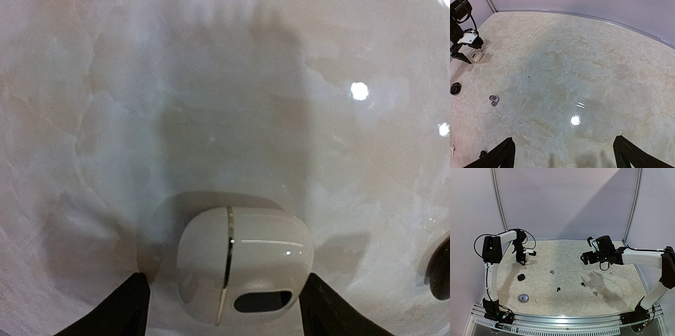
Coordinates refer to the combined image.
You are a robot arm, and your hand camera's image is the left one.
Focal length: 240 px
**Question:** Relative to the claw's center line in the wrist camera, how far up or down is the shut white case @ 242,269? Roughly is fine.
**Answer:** up: 3 cm

